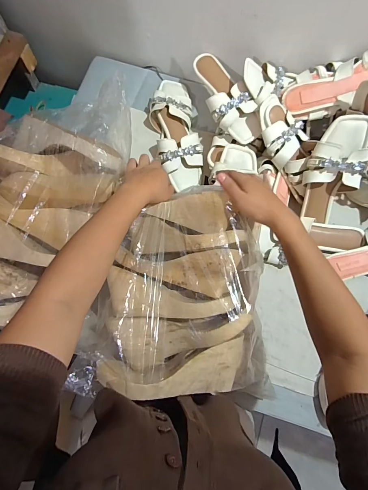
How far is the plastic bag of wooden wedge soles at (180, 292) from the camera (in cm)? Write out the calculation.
Edge pixels: (188, 189), (188, 395)
Physical size ≈ 33.3 cm
Apparent size = 395 - 189 = 206 px
Focal length ≈ 270 px
Depth = focal length × physical size / apparent size = 270 × 33.3 / 206 = 43.6 cm
